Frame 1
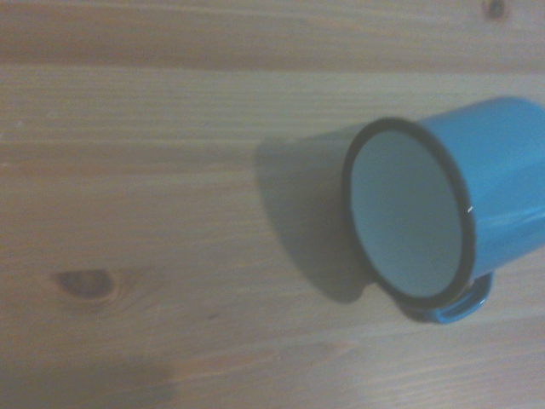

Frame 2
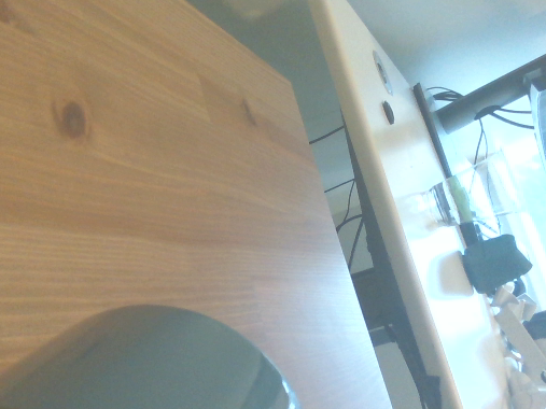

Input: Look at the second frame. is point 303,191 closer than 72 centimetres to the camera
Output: Yes
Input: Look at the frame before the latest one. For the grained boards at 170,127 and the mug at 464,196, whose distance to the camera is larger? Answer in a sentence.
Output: Between the grained boards at 170,127 and the mug at 464,196, the one lying at greater depth is the grained boards.
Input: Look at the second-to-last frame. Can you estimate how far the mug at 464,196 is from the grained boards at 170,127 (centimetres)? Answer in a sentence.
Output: Measured point to point, the grained boards at 170,127 and the mug at 464,196 are 15.2 centimetres apart.
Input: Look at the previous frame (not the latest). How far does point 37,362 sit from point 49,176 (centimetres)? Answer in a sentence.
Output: A straight line from point 49,176 to point 37,362 would be 8.7 centimetres long.
